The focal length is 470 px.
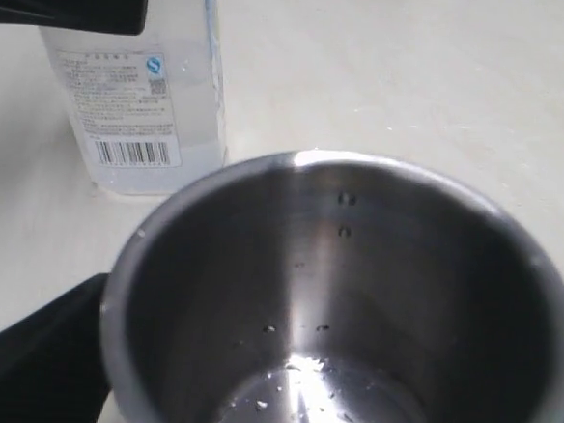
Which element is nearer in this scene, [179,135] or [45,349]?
[45,349]

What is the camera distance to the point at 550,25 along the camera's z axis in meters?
0.41

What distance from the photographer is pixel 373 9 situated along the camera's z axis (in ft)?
1.45

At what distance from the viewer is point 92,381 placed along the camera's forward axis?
10.5 cm

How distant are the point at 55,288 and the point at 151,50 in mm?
98

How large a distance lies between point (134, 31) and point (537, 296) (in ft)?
0.46

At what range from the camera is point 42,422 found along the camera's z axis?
3.44 inches

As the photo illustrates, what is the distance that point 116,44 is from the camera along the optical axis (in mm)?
172

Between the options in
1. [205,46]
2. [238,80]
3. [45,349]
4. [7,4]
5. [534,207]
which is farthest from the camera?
[238,80]

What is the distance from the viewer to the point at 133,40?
0.17 metres

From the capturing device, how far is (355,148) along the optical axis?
26.1 cm

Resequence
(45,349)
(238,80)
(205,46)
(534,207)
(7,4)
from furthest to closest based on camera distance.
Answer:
(238,80), (534,207), (205,46), (7,4), (45,349)

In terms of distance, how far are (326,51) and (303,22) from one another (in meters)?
0.07

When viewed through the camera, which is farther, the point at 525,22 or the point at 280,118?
the point at 525,22

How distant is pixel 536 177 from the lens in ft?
0.79

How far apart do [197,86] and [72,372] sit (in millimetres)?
122

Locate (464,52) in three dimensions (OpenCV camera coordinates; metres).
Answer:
(0.140, -0.122, 0.363)

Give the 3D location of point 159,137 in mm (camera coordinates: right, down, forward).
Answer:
(-52, -32, 203)

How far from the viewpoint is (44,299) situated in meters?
0.18

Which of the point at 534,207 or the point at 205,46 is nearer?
the point at 205,46

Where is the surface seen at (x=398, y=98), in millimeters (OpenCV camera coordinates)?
(75, -73, 305)

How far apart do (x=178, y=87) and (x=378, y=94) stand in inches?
6.47

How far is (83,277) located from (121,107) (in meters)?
0.07
